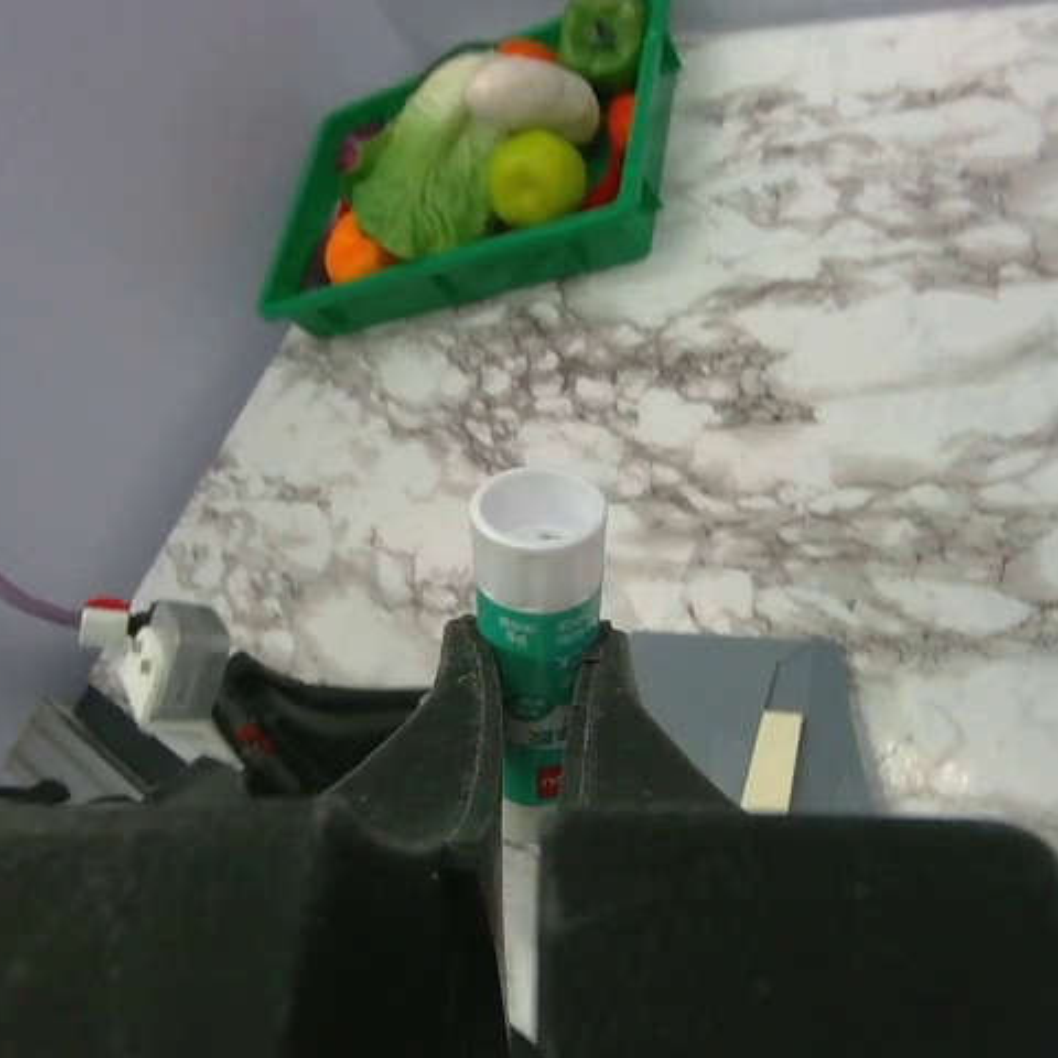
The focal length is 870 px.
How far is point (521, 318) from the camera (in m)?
0.68
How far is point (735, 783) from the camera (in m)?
0.45
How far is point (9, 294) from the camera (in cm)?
67.9
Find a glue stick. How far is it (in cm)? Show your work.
Pixel: (541, 519)
Edge pixels: (486, 638), (594, 638)
Apparent span = 594 − 486 = 108 px
Actual span ≈ 1.6 cm
Distance from the camera = focal length × actual span ÷ apparent span = 870 × 1.6 ÷ 108 = 12.9 cm
